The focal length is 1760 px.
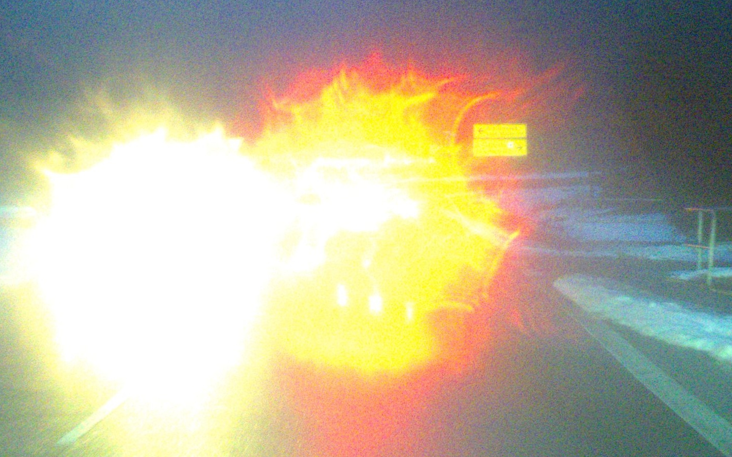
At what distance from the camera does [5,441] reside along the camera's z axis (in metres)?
10.9

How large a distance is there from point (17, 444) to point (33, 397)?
2.56 metres

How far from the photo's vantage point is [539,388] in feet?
238

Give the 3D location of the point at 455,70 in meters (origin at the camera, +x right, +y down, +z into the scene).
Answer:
(3.72, -6.48, 72.81)

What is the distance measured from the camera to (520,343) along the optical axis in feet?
239

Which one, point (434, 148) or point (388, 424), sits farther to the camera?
point (434, 148)

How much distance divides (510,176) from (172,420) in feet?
201

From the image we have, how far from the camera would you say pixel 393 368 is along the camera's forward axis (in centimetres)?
1497

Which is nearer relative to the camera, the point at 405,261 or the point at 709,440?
the point at 709,440

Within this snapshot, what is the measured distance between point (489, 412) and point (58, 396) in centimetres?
339

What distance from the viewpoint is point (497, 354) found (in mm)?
72830

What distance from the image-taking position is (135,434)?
1097cm

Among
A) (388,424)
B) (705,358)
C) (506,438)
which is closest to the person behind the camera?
(506,438)

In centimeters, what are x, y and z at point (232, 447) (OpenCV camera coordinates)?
(-79, 130, 1052)

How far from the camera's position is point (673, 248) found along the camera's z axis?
36094 mm

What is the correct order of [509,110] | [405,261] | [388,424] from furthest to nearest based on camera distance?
[509,110]
[405,261]
[388,424]

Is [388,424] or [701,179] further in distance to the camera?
[701,179]

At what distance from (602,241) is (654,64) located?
13.8 ft

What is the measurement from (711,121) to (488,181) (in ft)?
123

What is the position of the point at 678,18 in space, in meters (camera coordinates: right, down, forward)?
(6.22, -4.17, 35.07)

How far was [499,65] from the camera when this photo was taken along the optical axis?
72509mm

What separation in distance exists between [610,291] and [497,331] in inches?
2028

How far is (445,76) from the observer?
72.9 meters
